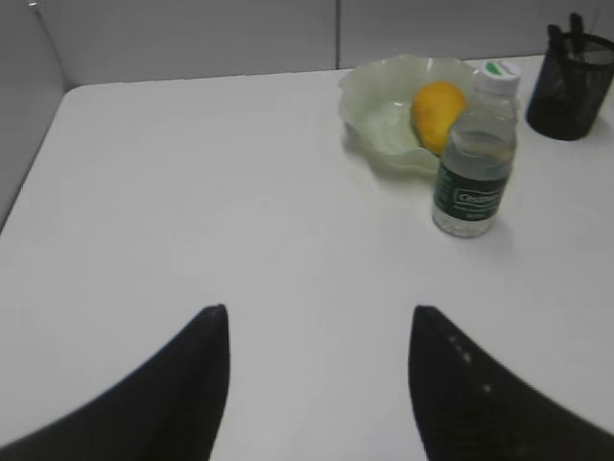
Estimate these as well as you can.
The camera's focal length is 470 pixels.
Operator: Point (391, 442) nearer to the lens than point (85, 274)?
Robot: yes
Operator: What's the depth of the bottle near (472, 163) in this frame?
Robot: It's 41.5 cm away.
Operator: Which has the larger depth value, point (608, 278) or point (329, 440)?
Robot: Point (608, 278).
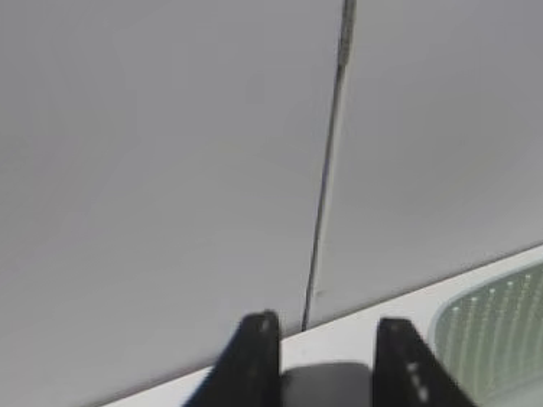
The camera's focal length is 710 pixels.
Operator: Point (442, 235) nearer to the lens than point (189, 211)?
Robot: no
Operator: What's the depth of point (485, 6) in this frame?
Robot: It's 30.3 cm away.
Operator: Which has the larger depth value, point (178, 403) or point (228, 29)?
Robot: Point (178, 403).
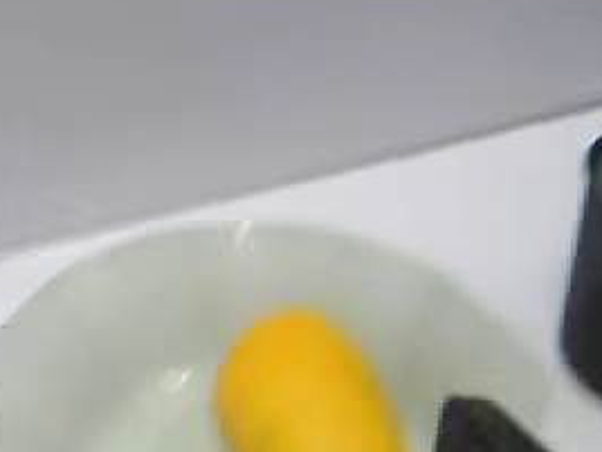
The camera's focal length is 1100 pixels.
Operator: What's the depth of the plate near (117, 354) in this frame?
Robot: It's 45.7 cm away.
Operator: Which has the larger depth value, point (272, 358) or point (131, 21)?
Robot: Point (131, 21).
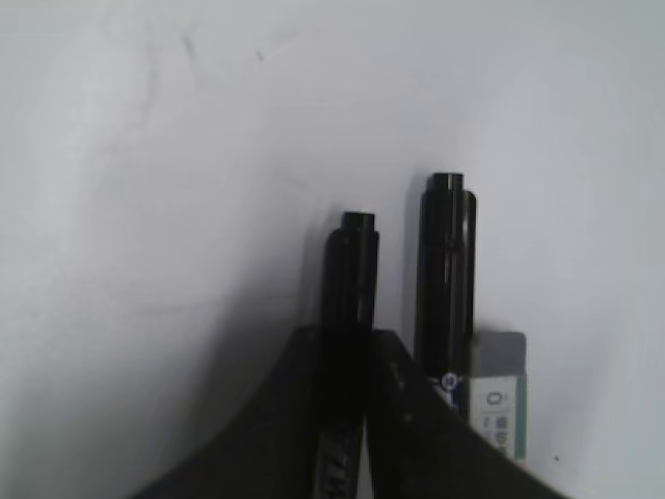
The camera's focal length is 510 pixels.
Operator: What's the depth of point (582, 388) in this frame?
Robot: It's 13.9 cm away.
